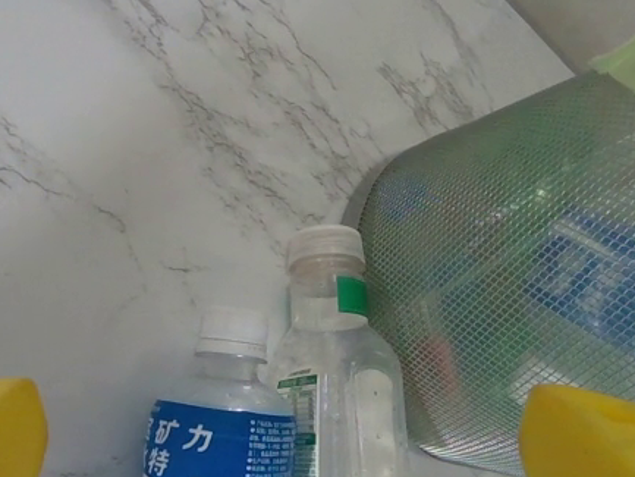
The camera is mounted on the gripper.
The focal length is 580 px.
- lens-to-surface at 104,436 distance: 243 mm
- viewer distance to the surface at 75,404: 237 mm
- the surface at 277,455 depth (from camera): 226 mm
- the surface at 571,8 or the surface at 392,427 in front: the surface at 392,427
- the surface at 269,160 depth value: 327 mm
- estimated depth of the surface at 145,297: 265 mm
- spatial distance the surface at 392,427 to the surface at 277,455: 73 mm
